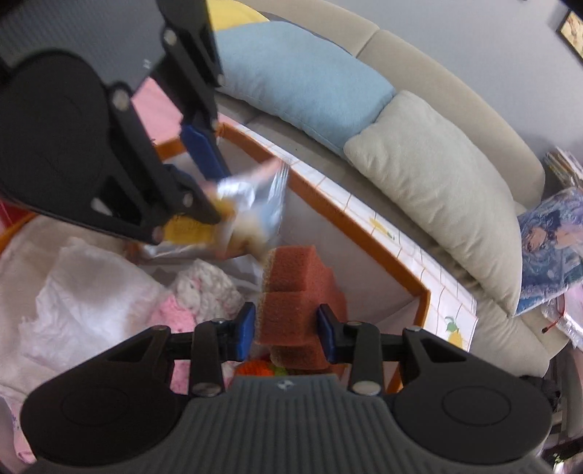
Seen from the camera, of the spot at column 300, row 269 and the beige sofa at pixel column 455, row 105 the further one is the beige sofa at pixel column 455, row 105.
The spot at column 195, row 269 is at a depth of 6.5 inches.
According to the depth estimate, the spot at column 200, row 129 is 5.0 inches from the camera.
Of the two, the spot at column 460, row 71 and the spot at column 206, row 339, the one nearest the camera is the spot at column 206, row 339.
